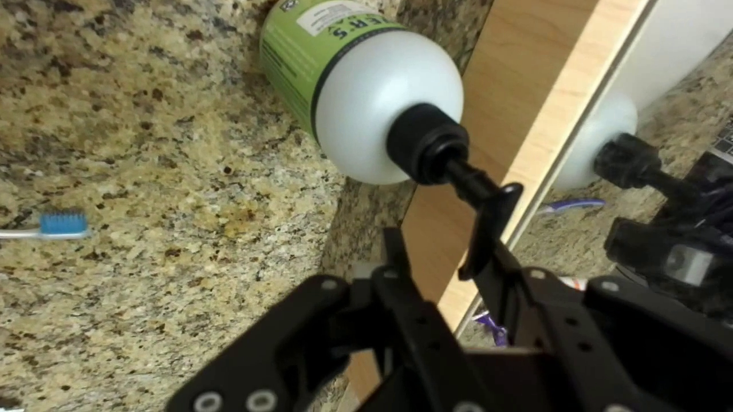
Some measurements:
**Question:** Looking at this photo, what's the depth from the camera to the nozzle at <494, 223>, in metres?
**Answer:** 0.127 metres.

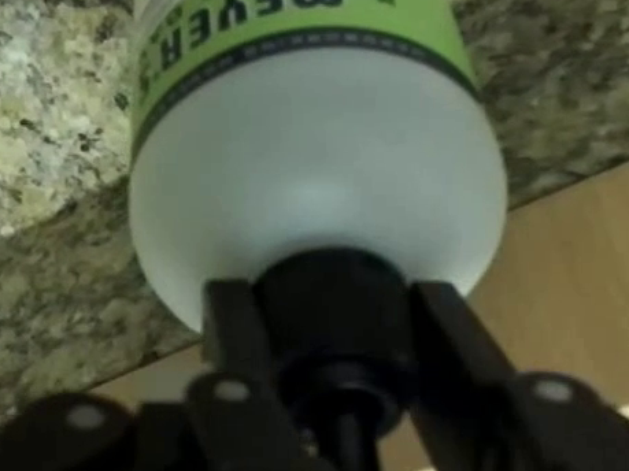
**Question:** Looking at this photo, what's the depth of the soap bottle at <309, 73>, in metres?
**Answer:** 0.165 metres.

